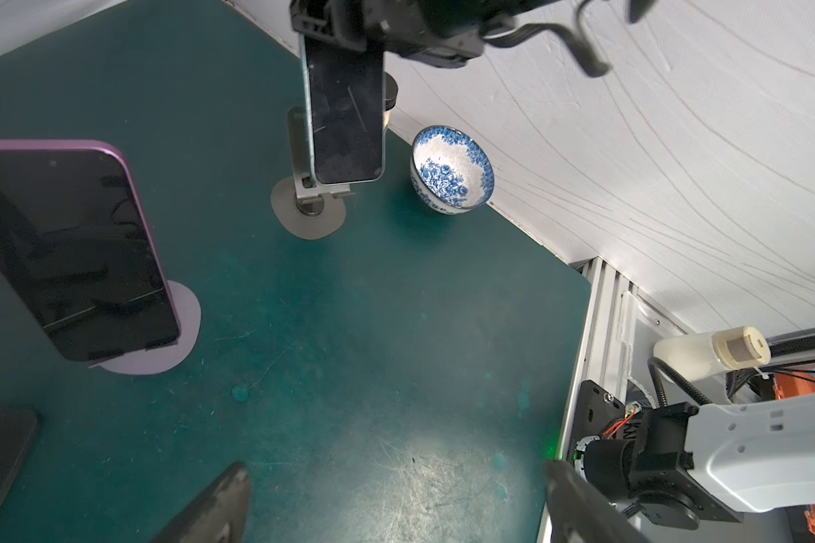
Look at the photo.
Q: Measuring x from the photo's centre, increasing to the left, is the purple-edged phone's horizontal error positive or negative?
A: Positive.
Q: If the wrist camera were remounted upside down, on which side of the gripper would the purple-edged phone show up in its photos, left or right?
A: Right.
